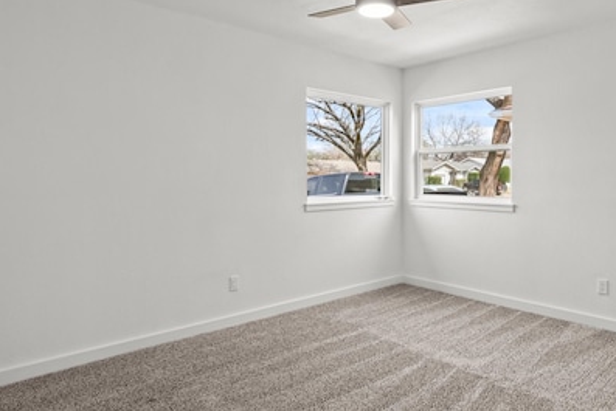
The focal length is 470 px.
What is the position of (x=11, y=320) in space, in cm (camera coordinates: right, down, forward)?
(-168, 65, 296)

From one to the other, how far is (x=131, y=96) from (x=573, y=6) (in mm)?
3093

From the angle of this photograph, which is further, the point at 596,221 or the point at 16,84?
the point at 596,221

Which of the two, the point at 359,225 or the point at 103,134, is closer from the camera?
the point at 103,134

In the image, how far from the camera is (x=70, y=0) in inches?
119

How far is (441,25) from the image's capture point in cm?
349

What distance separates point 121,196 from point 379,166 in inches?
105

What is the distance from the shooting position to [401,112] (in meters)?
5.00

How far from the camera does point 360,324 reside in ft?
12.3

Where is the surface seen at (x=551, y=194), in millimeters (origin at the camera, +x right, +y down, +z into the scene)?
(2036, -91, 3745)

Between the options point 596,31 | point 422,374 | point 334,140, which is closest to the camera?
point 422,374

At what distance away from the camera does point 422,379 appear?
9.01 ft

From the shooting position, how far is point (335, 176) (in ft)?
15.3

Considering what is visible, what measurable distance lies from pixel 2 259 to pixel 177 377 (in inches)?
47.1

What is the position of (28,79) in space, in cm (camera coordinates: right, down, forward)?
(-162, -75, 292)

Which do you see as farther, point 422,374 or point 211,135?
point 211,135

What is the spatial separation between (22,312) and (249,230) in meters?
1.57

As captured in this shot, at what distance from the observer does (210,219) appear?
3.71m

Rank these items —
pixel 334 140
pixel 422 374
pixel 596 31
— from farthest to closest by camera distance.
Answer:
pixel 334 140
pixel 596 31
pixel 422 374

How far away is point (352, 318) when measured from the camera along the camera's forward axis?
3913 mm

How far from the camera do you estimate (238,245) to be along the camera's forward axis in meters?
3.87

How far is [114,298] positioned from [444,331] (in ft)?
7.66

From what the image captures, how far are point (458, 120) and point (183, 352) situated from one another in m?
3.27
